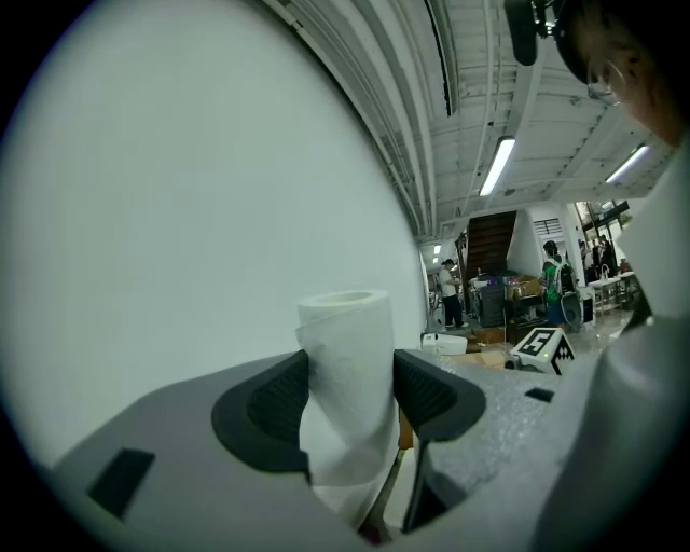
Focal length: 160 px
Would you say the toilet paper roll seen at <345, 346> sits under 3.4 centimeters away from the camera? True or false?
False.
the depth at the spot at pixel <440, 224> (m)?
About 3.403 meters.
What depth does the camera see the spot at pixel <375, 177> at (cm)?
About 113.9 centimeters.
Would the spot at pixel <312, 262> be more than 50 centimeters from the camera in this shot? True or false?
False.
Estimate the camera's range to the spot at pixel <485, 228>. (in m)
About 3.301 meters.
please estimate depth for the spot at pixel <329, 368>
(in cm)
About 7.6 centimeters.
